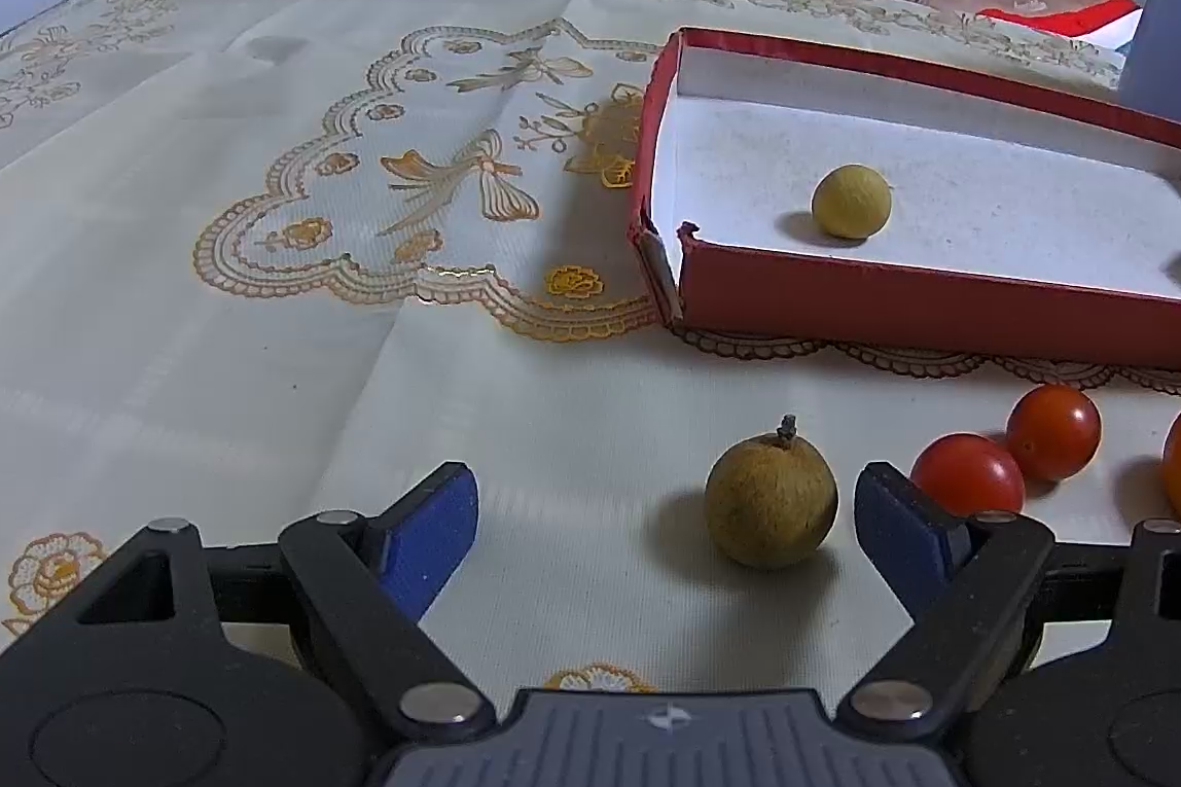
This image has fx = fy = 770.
Query: Which side of the red tray at [985, 308] is the brown longan on in the image, left or right?
Result: left
Query: The brown longan wider than 6.2 cm? Reply YES or NO.
Result: NO
Query: left or right: which way should the yellow ball-shaped fruit at [851, 202] move to be centred horizontally in the shot?
Result: left
Query: Assuming the brown longan stays put, should the yellow ball-shaped fruit at [851, 202] be carried down or up in the picture to reach it?
Result: down
Query: In camera depth, does carrying the yellow ball-shaped fruit at [851, 202] to the brown longan take it farther from the lens or closer to the lens?
Result: closer
Query: Does the yellow ball-shaped fruit at [851, 202] measure less than 4 cm in width? Reply YES or NO.
Result: YES
